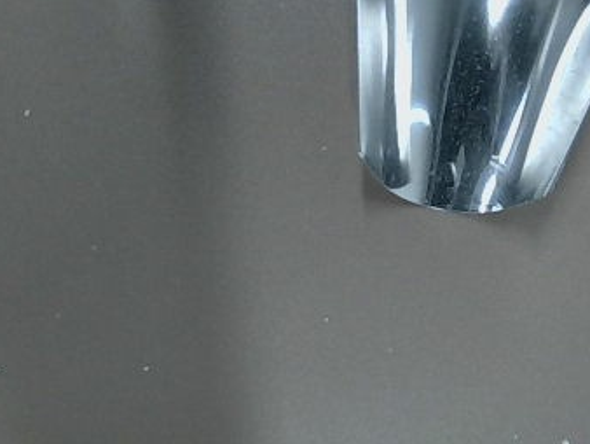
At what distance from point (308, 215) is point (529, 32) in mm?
101

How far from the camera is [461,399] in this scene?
294mm

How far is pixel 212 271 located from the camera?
30.0 centimetres

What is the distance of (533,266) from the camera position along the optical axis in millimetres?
291

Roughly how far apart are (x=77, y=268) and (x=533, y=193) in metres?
0.17

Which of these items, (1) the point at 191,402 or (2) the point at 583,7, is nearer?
(2) the point at 583,7

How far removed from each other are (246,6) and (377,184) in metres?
0.08

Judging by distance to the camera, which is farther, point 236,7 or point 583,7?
point 236,7

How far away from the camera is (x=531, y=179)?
0.27 m

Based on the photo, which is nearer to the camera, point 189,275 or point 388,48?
point 388,48

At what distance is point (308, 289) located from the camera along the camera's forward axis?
11.72 inches

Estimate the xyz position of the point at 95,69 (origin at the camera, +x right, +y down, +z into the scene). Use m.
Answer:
(-0.072, -0.055, 0.302)

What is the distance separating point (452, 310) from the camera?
29.4 cm

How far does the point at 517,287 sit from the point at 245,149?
0.369 ft

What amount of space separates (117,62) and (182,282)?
0.08 m

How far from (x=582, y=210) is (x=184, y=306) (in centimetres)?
15.1

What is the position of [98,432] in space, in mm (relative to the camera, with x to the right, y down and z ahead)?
(-72, 78, 304)

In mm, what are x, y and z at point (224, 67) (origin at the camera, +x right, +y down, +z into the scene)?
(-25, -56, 299)

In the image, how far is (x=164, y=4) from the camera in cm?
30.0

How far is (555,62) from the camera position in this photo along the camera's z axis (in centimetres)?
26.6

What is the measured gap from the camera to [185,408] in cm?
30.2
